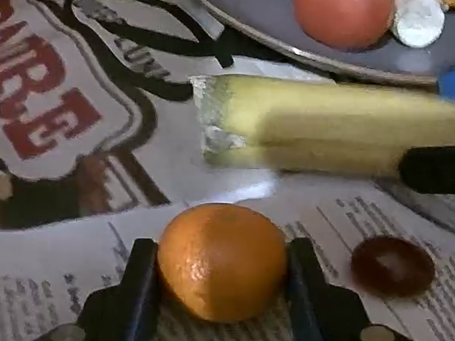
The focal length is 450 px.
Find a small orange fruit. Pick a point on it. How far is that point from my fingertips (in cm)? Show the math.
Where the fingertips would meet: at (223, 255), depth ≈ 13.1 cm
Small orange fruit: at (222, 255), depth ≈ 10.3 cm
Ahead = object depth - fingertip depth = 10.3 - 13.1 = -2.8 cm
Right of the fingertips ≈ 0.0 cm
Down from the fingertips ≈ -0.8 cm
Total distance = √(ahead² + right² + down²) = √((-2.8)² + 0.0² + (-0.8)²) = 2.9 cm
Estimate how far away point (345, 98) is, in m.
0.157
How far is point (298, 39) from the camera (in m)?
0.219
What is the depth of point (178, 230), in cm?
10.9
